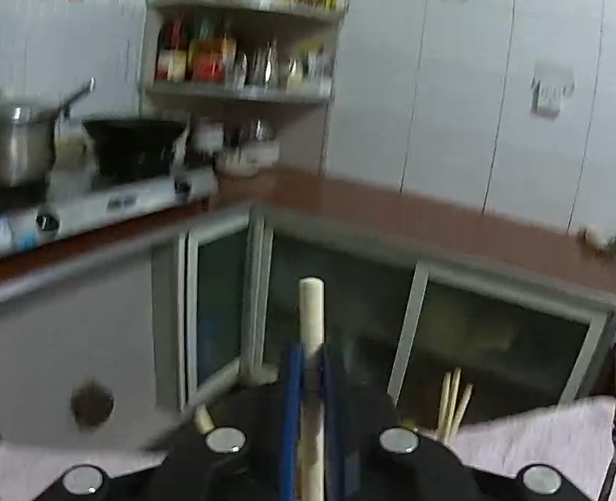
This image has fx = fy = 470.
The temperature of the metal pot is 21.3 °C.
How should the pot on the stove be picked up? Grip it by its handle and keep it level, treating it as hot in case it has just been used.
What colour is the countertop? The countertop is reddish-brown.
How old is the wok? The photo can't tell me that.
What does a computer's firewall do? A firewall monitors network traffic and blocks connections that its rules don't allow.
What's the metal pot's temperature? The metal pot is at 21.3 °C.
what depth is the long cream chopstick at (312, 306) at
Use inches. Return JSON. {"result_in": 5.6}
